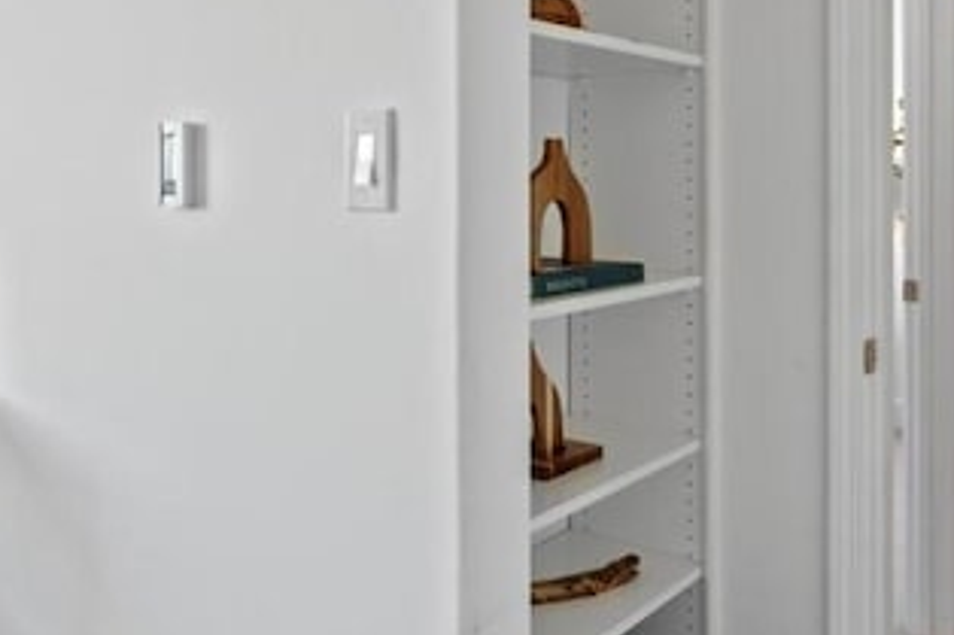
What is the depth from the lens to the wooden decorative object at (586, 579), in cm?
163.1
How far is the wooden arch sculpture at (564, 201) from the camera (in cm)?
164.6
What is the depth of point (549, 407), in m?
1.57
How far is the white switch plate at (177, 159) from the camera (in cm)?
141.1
